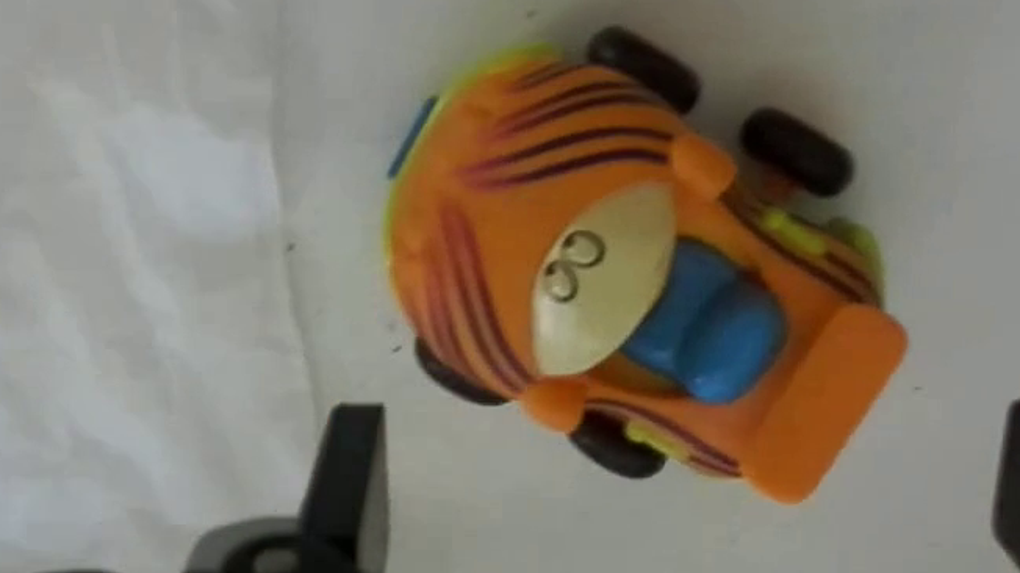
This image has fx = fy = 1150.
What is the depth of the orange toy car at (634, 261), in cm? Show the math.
Actual span ~ 11.9 cm
Endpoints: (406, 141), (880, 390)
Apparent span = sqrt((880 - 406)**2 + (390 - 141)**2) = 535 px
Depth = focal length * actual span / apparent span = 1150 * 11.9 / 535 = 25.6 cm
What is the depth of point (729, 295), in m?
0.254
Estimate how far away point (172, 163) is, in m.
0.284
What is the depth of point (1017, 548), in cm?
15.5
